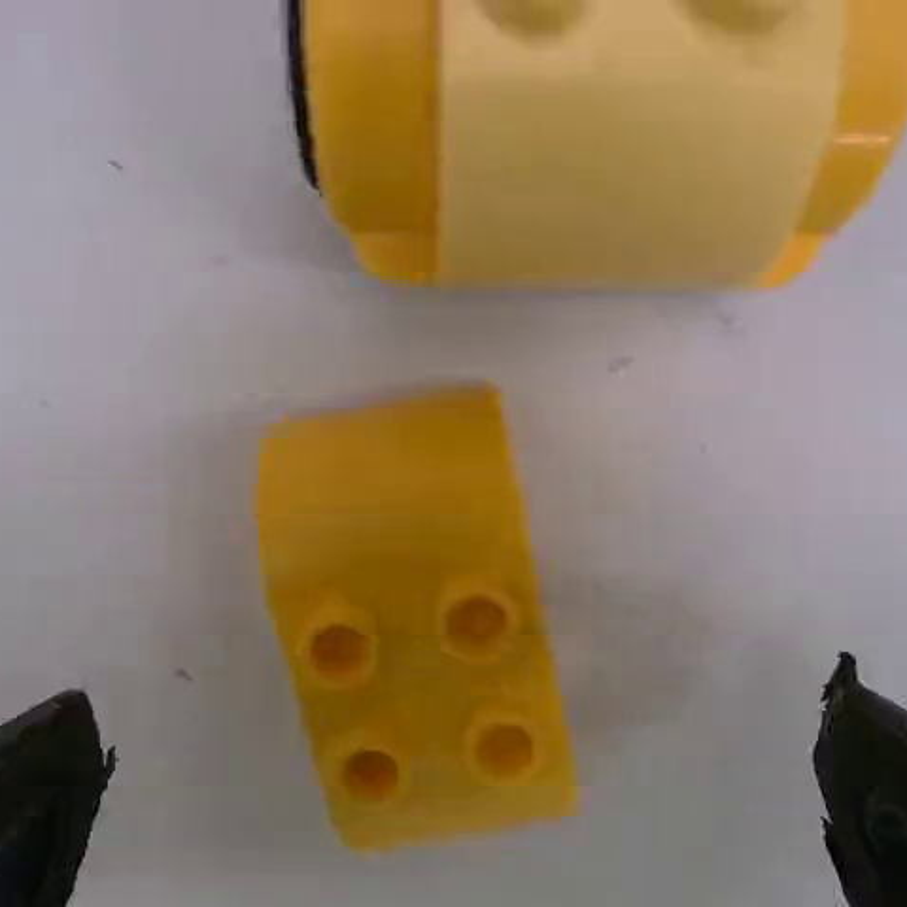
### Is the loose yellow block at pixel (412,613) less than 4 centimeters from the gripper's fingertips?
yes

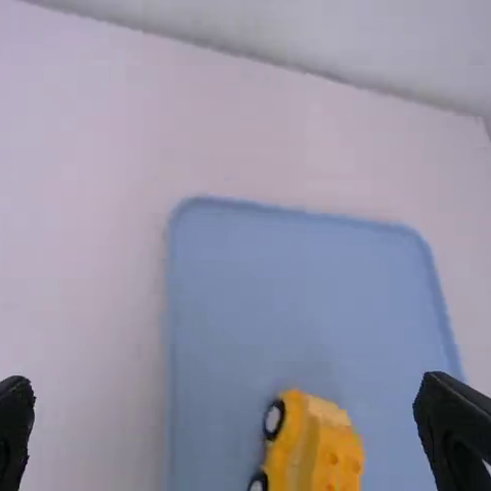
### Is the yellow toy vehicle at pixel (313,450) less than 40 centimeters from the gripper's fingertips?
yes

